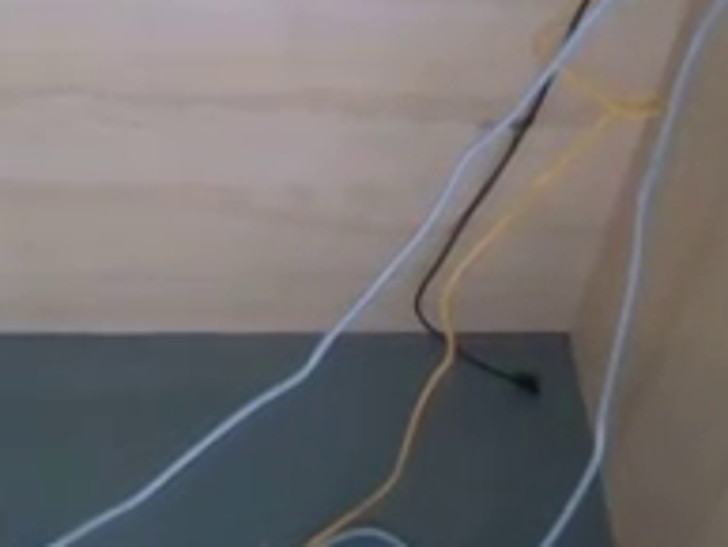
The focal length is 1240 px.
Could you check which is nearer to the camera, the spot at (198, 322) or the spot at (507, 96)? The spot at (507, 96)
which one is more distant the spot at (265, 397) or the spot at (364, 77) The spot at (265, 397)
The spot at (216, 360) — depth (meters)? Roughly 1.22 meters
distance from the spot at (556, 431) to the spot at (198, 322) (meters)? Roughly 0.35 meters
